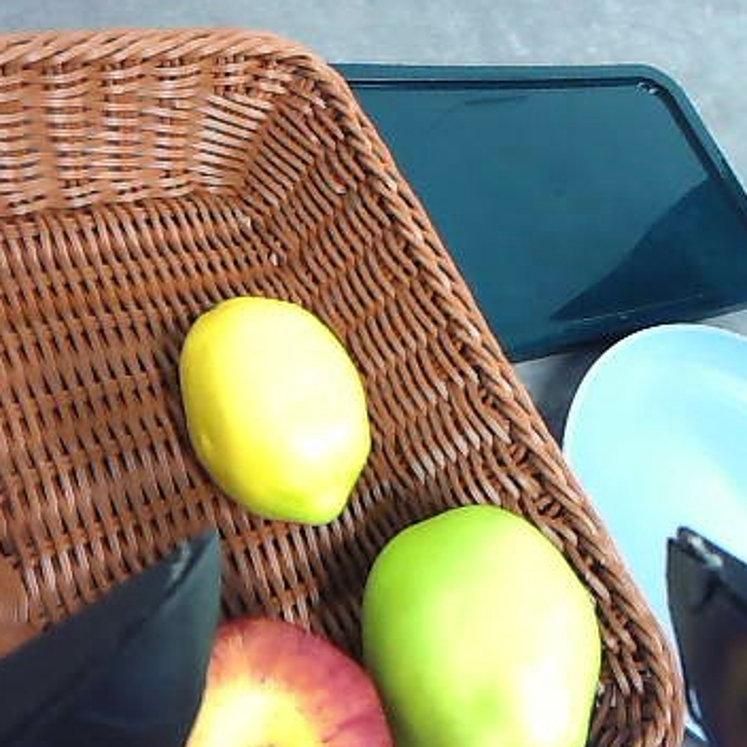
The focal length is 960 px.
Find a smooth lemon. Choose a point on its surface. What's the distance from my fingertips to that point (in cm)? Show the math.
Where the fingertips would meet: pixel (446, 562), depth ~ 13.3 cm
Smooth lemon: pixel (276, 406), depth ~ 29.0 cm
Ahead = object depth - fingertip depth = 29.0 - 13.3 = 15.7 cm
Right of the fingertips ~ -5.1 cm
Down from the fingertips ~ -1.5 cm
Straight-line distance = sqrt(ahead**2 + right**2 + down**2) = sqrt(15.7**2 + (-5.1)**2 + (-1.5)**2) = 16.6 cm
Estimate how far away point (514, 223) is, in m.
0.465
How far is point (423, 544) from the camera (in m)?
0.285
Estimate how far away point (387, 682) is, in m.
0.269
